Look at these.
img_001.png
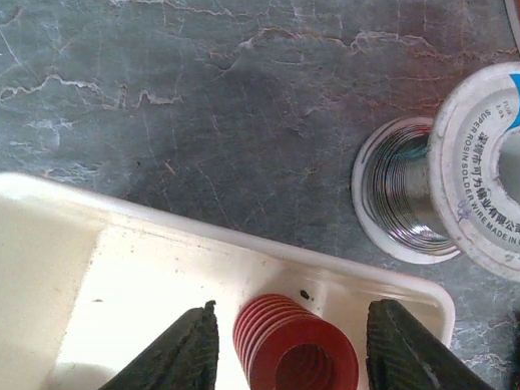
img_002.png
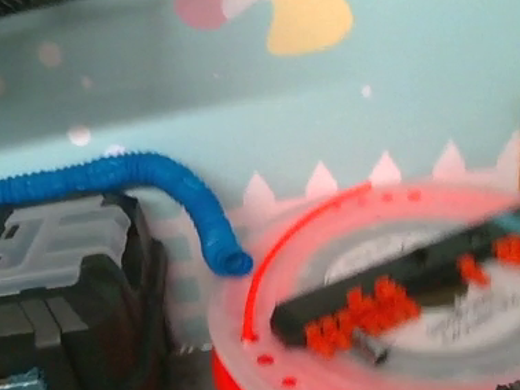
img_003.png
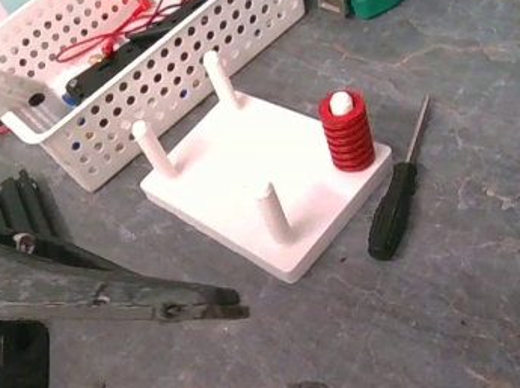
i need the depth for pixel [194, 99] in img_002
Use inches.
About 17.6 inches.
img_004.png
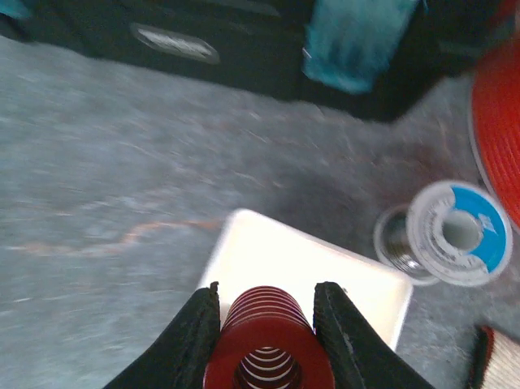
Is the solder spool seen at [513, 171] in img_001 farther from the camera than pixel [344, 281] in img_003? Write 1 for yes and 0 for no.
0
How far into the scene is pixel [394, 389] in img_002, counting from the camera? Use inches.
About 11.8 inches.
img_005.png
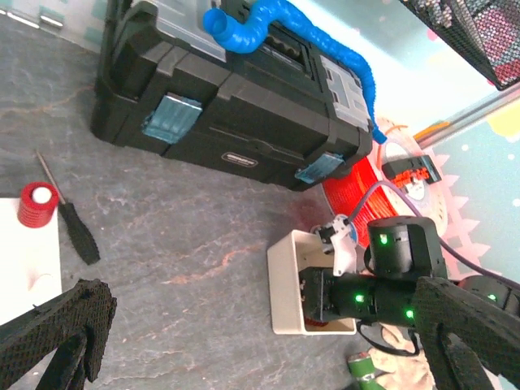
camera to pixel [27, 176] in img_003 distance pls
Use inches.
About 20.2 inches.
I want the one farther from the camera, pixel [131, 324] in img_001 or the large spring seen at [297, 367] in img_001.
Pixel [131, 324] in img_001.
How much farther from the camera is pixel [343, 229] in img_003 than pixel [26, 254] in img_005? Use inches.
3.7 inches.
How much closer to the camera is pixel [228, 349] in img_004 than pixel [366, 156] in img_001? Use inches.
3.1 inches.
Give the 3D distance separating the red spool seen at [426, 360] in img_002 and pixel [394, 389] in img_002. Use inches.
About 1.2 inches.
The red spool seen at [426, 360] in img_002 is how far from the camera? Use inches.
About 12.5 inches.
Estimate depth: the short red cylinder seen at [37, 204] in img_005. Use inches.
About 11.5 inches.
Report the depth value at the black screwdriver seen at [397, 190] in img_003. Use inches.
About 15.8 inches.
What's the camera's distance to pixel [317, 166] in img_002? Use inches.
About 19.4 inches.
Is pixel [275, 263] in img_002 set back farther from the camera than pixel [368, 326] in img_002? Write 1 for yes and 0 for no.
1
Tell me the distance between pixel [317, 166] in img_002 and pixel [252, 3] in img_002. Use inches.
About 6.0 inches.
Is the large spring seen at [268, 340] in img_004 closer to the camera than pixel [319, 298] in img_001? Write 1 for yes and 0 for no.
1
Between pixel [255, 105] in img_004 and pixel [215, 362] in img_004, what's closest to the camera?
Pixel [215, 362] in img_004.
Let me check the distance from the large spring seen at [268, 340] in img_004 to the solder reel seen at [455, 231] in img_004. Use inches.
About 6.3 inches.
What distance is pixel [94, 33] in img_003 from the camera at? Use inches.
About 24.8 inches.
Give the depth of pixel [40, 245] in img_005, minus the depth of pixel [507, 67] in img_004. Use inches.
3.3 inches.
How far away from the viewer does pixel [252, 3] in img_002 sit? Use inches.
About 16.5 inches.
